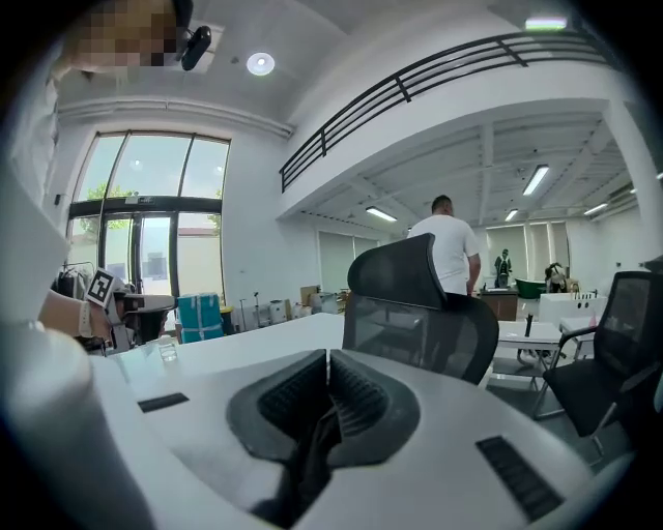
Of the point at 346,210 and the point at 313,164, the lower depth value goes to the point at 313,164.
From the lens, the point at 429,205 is about 3.3 meters away.
Measured from the camera, the point at 292,306 is 3.5 meters away.
The distance from the camera to the point at 218,319 is 1.8 meters.
The camera sees the point at 289,207 at a depth of 2.8 meters.
The point at 258,285 is at a depth of 3.0 meters.
